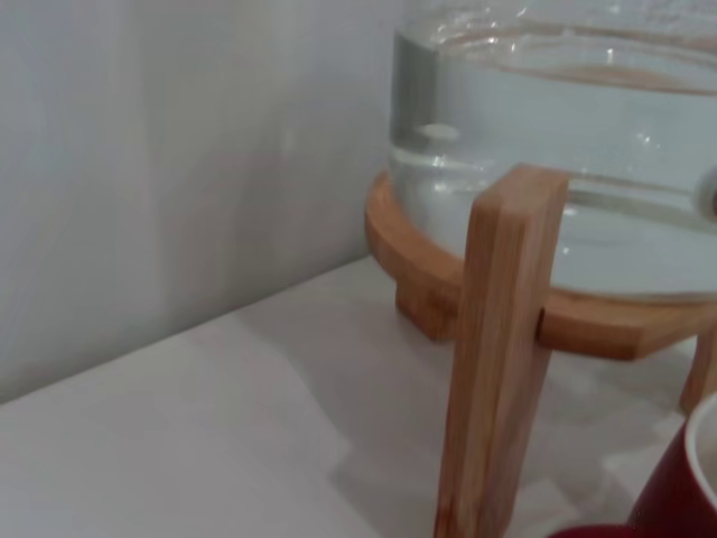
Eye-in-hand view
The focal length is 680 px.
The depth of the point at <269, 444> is 11.2 in.
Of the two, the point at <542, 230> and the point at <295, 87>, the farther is the point at <295, 87>.
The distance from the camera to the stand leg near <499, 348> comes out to 7.0 in.
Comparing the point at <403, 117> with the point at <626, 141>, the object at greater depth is the point at <403, 117>.
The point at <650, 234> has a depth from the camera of 7.9 in.
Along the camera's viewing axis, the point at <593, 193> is 8.0 in out.
